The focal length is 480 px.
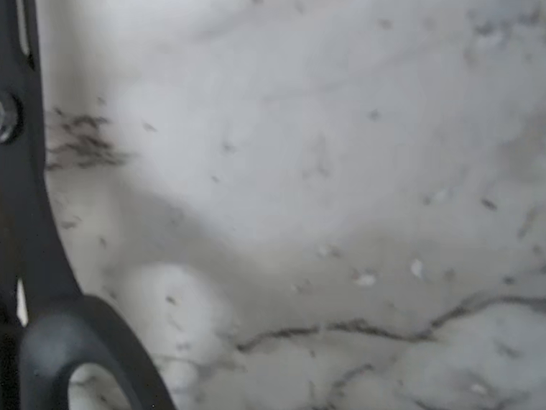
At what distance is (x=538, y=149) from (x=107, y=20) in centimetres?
8.5

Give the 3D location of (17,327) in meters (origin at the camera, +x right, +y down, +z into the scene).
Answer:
(-0.052, 0.023, 0.090)

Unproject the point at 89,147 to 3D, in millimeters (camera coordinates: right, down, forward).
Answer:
(-41, -12, 103)

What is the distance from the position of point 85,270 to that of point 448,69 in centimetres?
8.1

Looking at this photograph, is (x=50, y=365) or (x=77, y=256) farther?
(x=77, y=256)

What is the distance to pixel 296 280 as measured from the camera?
0.327 feet

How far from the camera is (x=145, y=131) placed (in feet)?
0.33

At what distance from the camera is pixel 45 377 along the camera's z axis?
81 millimetres

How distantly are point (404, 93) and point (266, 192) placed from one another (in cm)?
3.0

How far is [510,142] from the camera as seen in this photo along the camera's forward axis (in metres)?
0.09

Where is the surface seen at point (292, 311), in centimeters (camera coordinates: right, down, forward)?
(0.3, 2.0, 10.0)

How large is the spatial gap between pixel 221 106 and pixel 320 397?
0.06m

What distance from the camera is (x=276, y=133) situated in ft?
0.32

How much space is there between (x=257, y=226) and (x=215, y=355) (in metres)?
0.03

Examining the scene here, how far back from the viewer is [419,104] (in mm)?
95

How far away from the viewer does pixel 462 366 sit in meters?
0.10

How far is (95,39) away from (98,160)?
0.98 inches

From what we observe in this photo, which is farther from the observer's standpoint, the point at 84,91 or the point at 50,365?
the point at 84,91

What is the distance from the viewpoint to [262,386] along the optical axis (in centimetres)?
10.2

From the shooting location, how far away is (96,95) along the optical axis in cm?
10.2
